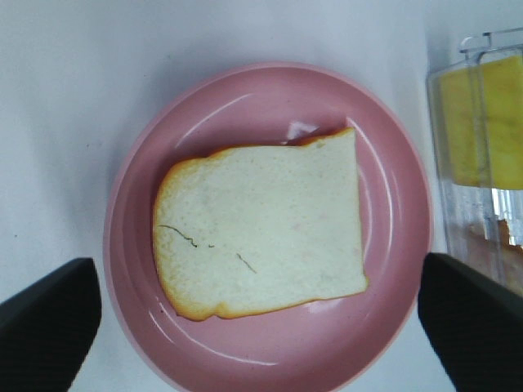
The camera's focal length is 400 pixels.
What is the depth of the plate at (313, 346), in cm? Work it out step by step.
Physical size ≈ 20.5 cm
Edges: (105, 227), (431, 227)
Size in the image = 431 - 105 = 326 px
Depth = focal length · physical size / size in the image = 400 · 20.5 / 326 = 25.2 cm
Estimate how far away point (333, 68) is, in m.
0.275
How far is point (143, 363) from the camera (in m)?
0.249
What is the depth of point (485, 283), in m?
0.099
